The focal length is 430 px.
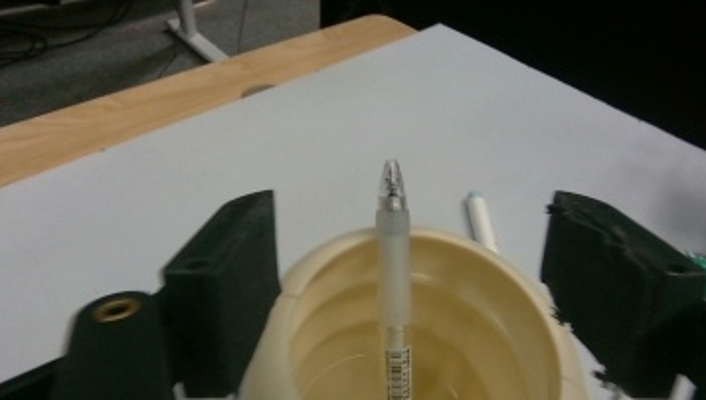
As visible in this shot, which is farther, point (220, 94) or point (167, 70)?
point (167, 70)

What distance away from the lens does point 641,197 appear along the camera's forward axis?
33.0cm

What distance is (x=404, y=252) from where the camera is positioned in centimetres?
13.6

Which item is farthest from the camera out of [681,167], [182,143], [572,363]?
[681,167]

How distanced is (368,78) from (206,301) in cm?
37.1

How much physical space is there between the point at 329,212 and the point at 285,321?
0.173 meters

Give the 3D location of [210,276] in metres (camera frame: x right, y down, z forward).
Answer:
(-0.023, 0.012, 0.070)

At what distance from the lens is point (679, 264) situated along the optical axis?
2.69 inches

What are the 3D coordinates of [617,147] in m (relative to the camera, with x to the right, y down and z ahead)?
(0.239, -0.047, 0.375)

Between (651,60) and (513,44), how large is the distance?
0.275m

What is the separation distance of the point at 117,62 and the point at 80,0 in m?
0.487

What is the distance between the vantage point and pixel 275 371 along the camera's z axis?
11.2 centimetres

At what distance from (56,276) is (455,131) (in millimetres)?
298

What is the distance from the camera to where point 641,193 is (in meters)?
0.334

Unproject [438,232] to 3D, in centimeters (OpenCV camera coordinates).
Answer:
(3.0, 1.2, 15.0)

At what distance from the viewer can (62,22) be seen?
1.676m

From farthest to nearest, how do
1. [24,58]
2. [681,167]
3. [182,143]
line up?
1. [24,58]
2. [681,167]
3. [182,143]

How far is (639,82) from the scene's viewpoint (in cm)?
67.1

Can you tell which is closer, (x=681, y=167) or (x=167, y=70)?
(x=681, y=167)

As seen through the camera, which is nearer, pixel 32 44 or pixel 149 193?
pixel 149 193

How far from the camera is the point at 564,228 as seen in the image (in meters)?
0.090

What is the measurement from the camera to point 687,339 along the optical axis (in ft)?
0.225

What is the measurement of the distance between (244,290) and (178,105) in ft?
1.142
